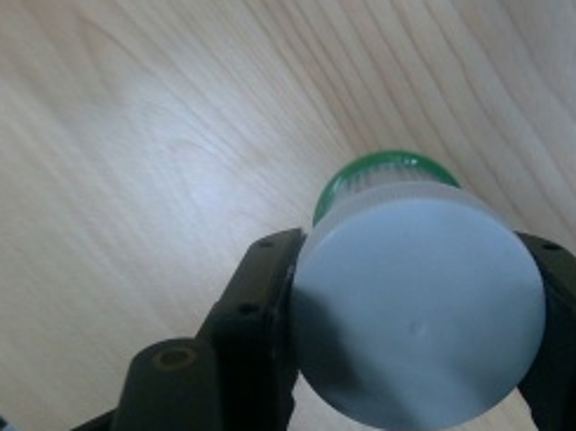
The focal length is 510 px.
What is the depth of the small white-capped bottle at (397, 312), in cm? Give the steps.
Real size ≈ 4.1 cm
Endpoints: (322, 399), (488, 209)
Size in pixels = √((488 - 322)² + (399 - 209)²) = 252 px
Distance from the camera = focal length × real size / size in pixels = 510 × 4.1 / 252 = 8.3 cm
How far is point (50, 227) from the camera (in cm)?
17.9
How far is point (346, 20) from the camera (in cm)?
16.2
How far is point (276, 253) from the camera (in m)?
0.098
